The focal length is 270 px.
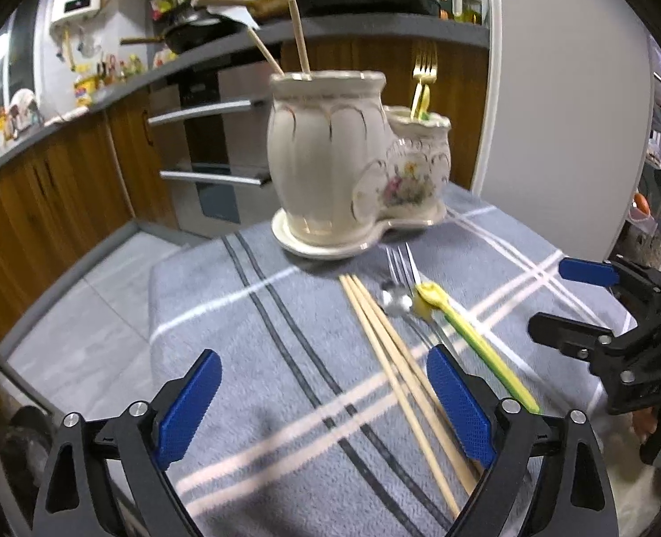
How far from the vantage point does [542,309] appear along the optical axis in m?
0.191

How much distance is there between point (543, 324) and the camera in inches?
4.44

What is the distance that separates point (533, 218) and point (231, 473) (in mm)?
472

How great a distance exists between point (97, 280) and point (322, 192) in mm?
1366

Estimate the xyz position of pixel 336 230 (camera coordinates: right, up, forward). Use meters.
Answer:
(0.004, 0.030, 0.214)

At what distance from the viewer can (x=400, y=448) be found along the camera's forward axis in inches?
4.68

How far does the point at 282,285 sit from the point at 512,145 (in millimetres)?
377

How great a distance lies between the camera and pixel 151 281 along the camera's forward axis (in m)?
0.223

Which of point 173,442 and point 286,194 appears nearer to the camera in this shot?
point 173,442

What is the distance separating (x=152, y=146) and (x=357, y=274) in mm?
1034

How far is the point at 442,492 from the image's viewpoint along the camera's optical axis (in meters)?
0.095

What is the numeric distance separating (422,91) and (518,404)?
286mm

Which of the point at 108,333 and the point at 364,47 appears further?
the point at 108,333

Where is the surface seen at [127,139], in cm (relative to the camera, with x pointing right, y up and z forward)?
(-88.8, 58.0, 85.3)

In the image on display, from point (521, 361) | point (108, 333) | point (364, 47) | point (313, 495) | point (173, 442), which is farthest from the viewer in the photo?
point (108, 333)

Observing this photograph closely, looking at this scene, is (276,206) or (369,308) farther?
(276,206)

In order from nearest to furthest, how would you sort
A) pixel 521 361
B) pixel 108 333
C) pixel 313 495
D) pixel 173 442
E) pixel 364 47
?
1. pixel 173 442
2. pixel 313 495
3. pixel 521 361
4. pixel 364 47
5. pixel 108 333

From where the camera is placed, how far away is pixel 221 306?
0.197 meters

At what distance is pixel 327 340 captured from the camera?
0.579 ft

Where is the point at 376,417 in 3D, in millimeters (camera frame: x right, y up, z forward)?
(26, -82, 134)

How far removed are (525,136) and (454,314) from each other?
0.315m

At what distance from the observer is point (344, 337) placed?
0.584 feet

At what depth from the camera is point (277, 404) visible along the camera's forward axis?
140mm
